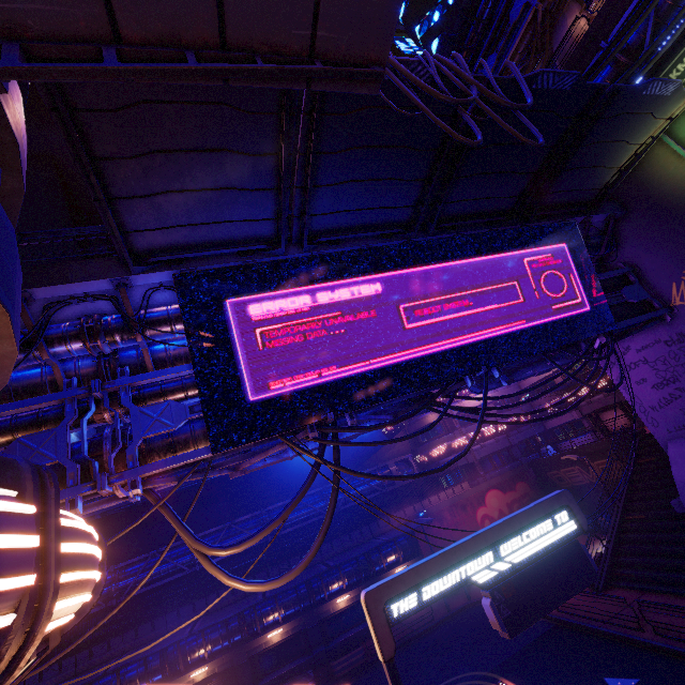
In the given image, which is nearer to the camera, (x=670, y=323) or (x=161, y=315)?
(x=161, y=315)

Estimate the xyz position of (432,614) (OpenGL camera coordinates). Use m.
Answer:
(6.38, -19.22, -24.17)

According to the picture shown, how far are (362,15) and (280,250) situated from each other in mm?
6314

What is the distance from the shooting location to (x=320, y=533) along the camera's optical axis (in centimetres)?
823

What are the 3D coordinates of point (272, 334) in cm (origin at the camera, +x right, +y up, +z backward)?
(-177, 20, -863)

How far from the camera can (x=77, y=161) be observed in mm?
6223

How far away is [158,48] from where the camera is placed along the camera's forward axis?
117 inches

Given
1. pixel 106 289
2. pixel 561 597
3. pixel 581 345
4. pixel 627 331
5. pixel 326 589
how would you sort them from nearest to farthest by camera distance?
1. pixel 561 597
2. pixel 106 289
3. pixel 581 345
4. pixel 627 331
5. pixel 326 589

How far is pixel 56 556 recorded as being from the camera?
1895 millimetres

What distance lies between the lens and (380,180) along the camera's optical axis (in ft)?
29.8

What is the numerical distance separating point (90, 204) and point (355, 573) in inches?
2877

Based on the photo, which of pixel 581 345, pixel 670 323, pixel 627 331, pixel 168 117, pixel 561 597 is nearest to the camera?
pixel 168 117

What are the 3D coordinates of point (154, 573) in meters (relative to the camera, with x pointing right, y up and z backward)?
(-12.59, -15.46, -22.95)

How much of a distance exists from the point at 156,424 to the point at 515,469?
113 ft

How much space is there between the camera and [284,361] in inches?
338

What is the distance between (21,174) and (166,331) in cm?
382

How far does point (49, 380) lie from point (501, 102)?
1193 cm

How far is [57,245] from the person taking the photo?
182 feet

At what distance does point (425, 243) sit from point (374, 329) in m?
3.39

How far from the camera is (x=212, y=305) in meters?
8.34

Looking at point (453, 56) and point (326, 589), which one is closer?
point (453, 56)

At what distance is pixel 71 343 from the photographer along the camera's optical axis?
8266mm

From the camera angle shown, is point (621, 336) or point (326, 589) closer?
point (621, 336)
